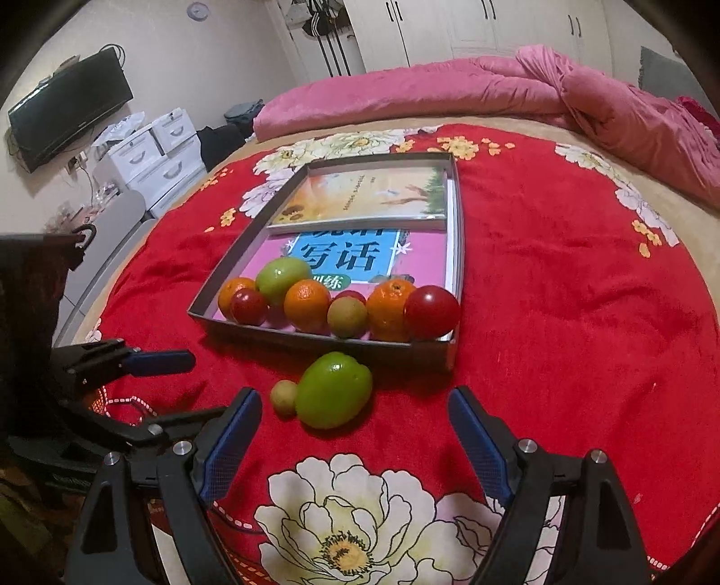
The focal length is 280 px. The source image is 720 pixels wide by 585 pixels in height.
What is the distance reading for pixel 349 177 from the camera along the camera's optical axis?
1.151 ft

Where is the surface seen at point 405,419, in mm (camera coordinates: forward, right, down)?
(158, 30, 63)

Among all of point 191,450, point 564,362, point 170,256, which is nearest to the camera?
point 191,450

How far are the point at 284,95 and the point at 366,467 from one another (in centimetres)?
101.5

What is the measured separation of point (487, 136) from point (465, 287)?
346 mm

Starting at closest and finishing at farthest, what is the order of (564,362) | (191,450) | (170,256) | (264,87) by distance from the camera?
(191,450) < (564,362) < (170,256) < (264,87)

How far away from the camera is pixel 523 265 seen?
0.653 ft

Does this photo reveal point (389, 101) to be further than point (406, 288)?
Yes

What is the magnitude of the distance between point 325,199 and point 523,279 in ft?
0.814

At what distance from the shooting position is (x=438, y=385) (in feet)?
0.538

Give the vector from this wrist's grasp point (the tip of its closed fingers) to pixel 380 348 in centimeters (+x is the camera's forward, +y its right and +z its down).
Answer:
(3.0, 1.3, -1.7)

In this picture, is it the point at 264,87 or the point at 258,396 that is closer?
the point at 258,396

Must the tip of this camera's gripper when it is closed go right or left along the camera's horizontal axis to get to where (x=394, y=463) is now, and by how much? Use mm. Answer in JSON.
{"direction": "right", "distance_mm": 21}

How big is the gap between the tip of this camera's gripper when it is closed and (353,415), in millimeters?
38

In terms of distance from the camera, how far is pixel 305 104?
63.3 cm

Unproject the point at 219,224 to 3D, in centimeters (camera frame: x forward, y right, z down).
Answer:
(36.3, -20.7, -13.6)

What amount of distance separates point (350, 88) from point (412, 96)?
20.6cm

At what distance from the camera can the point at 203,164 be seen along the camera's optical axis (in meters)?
1.253

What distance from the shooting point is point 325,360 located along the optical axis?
0.540 ft

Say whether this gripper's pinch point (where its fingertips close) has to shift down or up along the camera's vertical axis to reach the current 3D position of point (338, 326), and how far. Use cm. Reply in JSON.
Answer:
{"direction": "up", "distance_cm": 2.9}

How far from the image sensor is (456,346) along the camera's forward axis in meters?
0.154

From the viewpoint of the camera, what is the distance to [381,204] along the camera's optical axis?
287mm

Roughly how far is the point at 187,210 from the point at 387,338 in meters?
0.512

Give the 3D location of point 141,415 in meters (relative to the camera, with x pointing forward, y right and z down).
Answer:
(0.199, -0.213, 0.099)

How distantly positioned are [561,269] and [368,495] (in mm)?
227

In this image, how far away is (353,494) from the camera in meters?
0.136

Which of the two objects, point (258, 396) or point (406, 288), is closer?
point (258, 396)
